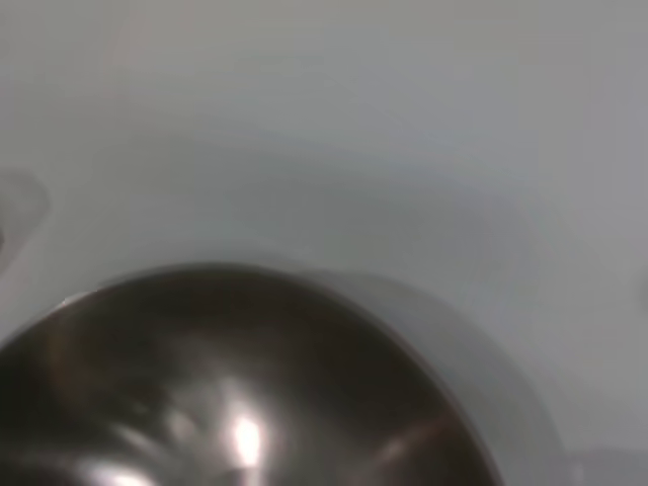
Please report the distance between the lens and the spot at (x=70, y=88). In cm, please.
35.7 cm.
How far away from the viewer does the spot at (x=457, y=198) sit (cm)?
Looks like 30.4 cm.
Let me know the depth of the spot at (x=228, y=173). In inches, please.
The depth is 12.8 in.
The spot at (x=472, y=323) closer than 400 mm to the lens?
Yep
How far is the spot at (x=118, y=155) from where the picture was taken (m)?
Maybe 0.338 m.
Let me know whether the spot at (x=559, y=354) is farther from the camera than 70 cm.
Nope
